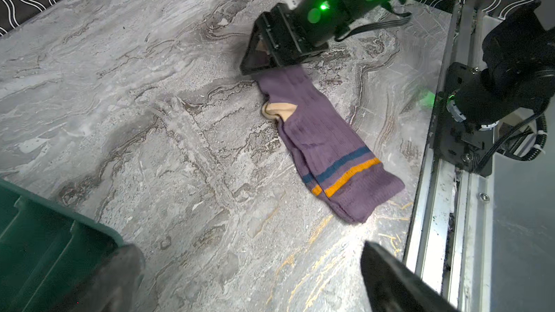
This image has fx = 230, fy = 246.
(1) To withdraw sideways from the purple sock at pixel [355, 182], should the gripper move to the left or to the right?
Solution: left
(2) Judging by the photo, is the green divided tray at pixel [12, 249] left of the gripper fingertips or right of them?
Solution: left
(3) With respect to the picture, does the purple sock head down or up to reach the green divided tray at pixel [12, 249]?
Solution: down
